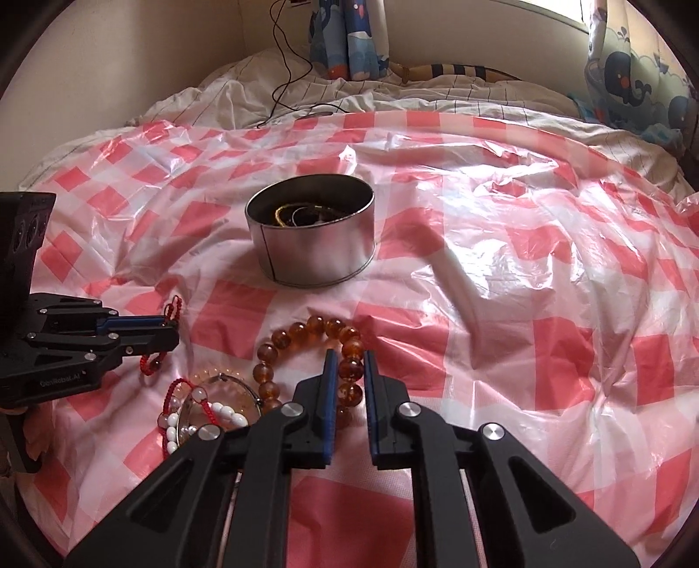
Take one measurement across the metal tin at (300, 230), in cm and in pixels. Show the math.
Actual size ≈ 8.8 cm
Edge pixels: (250, 232), (374, 229)
Size in the image = √((374 - 250)² + (232 - 229)²) = 124 px
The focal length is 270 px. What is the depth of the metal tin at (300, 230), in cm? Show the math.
Distance from the camera = focal length · actual size / size in the image = 270 · 8.8 / 124 = 19.2 cm
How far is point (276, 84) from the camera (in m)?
0.580
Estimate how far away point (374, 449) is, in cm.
6.7
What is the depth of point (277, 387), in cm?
13.6
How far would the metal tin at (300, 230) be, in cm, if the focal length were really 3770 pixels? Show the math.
Distance from the camera = focal length · actual size / size in the image = 3770 · 8.8 / 124 = 267.5 cm
